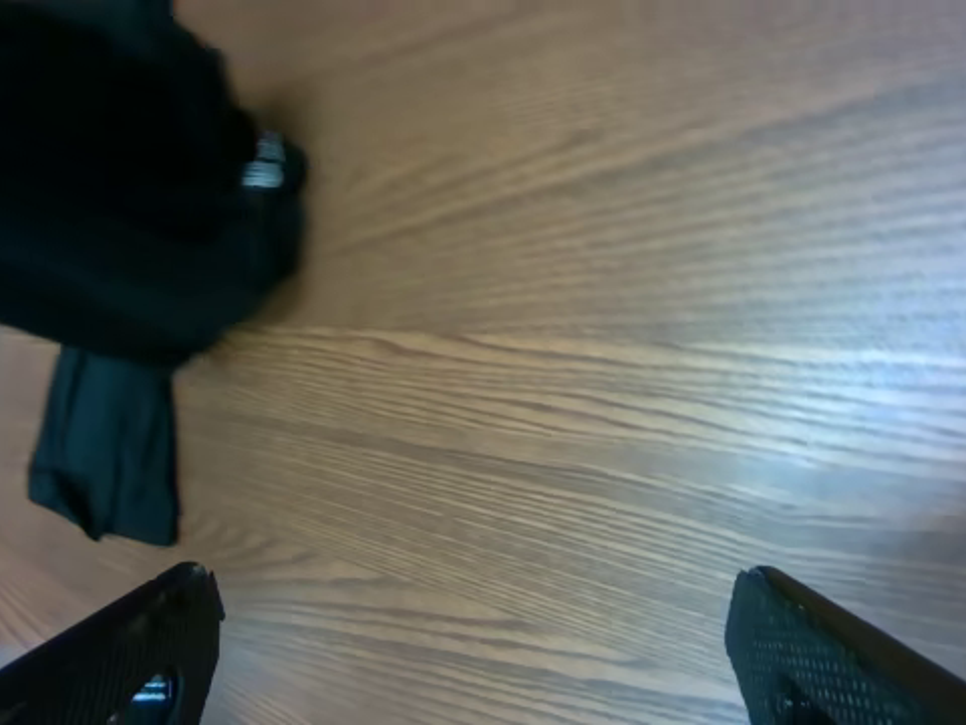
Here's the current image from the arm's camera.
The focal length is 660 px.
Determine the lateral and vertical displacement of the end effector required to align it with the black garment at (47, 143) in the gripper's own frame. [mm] The planar move that aligns the end effector with the black garment at (47, 143) is 255 mm to the left and 28 mm up.
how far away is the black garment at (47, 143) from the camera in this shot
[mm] In this image, the depth of the black garment at (47, 143) is roughly 384 mm.
